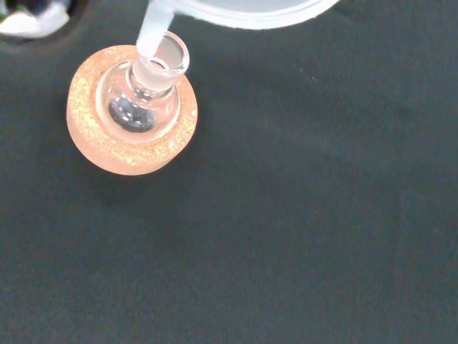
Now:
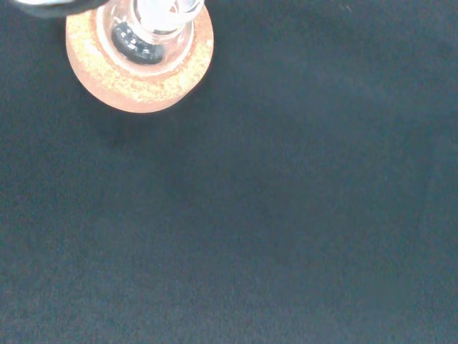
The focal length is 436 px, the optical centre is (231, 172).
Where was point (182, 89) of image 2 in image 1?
[171, 153]
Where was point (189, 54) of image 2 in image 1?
[176, 123]
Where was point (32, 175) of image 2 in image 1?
[34, 235]
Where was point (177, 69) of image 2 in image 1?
[165, 136]
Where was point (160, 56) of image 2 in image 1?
[151, 126]
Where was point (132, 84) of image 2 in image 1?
[127, 151]
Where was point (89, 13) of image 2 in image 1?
[89, 92]
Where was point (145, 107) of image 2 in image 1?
[138, 170]
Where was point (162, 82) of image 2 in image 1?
[153, 148]
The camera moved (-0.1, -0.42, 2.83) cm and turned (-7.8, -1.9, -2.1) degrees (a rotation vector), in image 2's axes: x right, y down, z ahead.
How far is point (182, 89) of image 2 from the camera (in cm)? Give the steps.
In image 1: (171, 153)
Lens distortion: small
Without the rotation = (171, 153) rotated by (7.8, 1.9, 2.1) degrees = (187, 91)
Parallax in x = 187 − 182 = 5 px, too small to triangulate
Depth ≈ 24.4 cm
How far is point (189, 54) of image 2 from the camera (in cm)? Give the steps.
In image 1: (176, 123)
Lens distortion: small
Without the rotation = (176, 123) rotated by (7.8, 1.9, 2.1) degrees = (192, 60)
Parallax in y = 60 − 54 = 6 px, too small to triangulate
Depth ≈ 24.2 cm
